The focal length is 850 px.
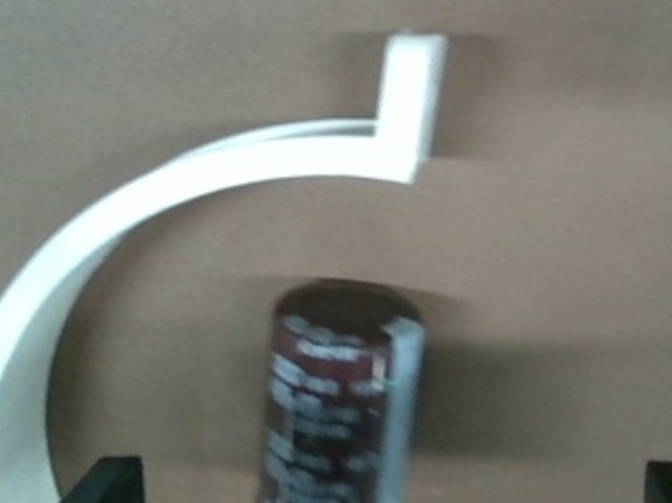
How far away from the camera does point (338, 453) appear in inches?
6.50

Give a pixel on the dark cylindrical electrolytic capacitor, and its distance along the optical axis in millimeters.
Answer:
(336,414), 162 millimeters

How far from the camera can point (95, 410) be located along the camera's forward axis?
0.206 meters

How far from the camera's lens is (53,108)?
18.2cm

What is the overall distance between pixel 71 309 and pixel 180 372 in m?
0.028

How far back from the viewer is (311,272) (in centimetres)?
18.5

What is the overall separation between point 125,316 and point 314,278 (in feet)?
0.143

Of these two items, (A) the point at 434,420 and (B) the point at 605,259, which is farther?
(A) the point at 434,420

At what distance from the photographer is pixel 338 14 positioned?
164 mm

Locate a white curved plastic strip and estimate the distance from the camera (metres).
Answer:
(25,309), 0.171 metres

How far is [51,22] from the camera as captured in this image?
176mm

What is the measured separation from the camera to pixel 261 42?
169 millimetres

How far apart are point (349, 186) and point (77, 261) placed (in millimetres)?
54

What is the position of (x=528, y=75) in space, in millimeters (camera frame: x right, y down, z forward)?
(38, -35, 162)

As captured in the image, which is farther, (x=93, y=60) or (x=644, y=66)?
(x=93, y=60)

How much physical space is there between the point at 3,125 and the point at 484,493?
0.435 ft

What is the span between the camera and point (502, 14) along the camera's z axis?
158mm

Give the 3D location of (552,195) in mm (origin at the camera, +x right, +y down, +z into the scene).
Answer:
(44, -11, 169)

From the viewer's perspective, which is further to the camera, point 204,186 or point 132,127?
point 132,127
